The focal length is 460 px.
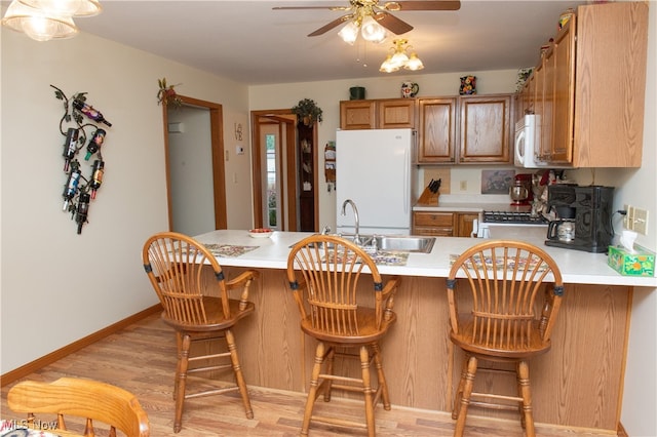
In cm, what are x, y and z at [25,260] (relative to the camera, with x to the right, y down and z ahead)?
(-194, 27, 296)

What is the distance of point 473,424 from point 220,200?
12.1 ft

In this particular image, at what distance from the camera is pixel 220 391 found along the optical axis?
2.41m

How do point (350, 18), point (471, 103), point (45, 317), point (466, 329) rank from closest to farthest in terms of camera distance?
point (466, 329) < point (350, 18) < point (45, 317) < point (471, 103)

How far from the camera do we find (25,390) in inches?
40.4

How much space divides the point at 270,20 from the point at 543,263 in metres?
2.29

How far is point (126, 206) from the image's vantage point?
381cm

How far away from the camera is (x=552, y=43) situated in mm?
2641

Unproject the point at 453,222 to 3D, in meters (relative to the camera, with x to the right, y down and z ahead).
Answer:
(1.22, 0.04, 4.54)

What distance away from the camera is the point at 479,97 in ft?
15.1

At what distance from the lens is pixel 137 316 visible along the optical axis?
393cm

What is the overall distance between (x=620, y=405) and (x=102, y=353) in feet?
10.5

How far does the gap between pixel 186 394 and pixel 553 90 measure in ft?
8.63

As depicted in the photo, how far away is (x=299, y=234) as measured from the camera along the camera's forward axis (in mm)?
3131

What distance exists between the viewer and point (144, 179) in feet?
13.1

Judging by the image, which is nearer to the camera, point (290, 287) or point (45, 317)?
point (290, 287)

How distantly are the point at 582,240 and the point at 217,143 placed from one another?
3.89 m

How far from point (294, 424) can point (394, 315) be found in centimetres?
78

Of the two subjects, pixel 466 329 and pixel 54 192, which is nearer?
pixel 466 329

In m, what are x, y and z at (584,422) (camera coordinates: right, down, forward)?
(1.25, 0.99, 2.26)

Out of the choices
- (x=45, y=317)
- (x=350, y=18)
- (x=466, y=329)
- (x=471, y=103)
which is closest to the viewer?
(x=466, y=329)

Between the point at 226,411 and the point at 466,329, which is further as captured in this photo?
the point at 226,411

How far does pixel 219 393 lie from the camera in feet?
7.90
